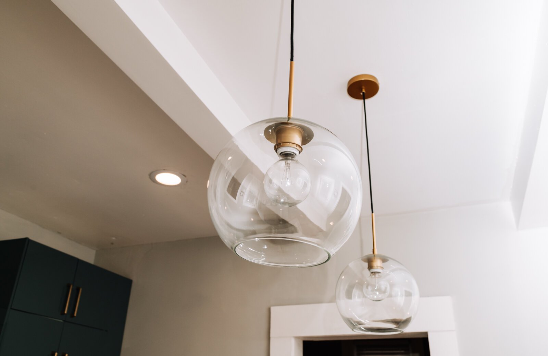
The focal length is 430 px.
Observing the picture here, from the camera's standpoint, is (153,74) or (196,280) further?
(196,280)

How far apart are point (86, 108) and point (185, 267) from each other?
1389 millimetres

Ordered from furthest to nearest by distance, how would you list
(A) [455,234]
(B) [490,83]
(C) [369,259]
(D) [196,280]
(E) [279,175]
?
(D) [196,280] > (A) [455,234] > (B) [490,83] > (C) [369,259] > (E) [279,175]

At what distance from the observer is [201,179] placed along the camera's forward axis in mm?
2092

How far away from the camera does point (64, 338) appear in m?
2.29

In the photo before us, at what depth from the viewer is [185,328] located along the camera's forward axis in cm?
253

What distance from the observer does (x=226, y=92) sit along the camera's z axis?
1.50 metres

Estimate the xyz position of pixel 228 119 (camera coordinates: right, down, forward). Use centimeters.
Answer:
(-15, -20, 146)

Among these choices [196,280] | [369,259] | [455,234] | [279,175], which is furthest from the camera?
[196,280]

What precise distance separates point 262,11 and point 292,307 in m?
1.59

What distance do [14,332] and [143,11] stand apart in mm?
1745

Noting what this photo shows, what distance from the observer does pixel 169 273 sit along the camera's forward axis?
9.00 ft

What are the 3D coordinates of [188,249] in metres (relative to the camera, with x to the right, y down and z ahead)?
(-0.55, 0.46, 2.77)

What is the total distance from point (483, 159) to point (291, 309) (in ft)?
3.91

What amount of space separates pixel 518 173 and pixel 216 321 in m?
1.73

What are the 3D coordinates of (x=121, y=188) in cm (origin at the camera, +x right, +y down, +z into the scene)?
(-77, 5, 219)

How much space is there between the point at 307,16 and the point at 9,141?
4.55ft

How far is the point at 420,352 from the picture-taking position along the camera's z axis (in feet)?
7.11

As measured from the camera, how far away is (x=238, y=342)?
2361 millimetres

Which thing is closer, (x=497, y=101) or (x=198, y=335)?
(x=497, y=101)

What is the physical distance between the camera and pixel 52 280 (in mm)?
2268

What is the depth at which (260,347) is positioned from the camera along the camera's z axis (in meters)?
2.29

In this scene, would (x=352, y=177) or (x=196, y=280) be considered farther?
(x=196, y=280)
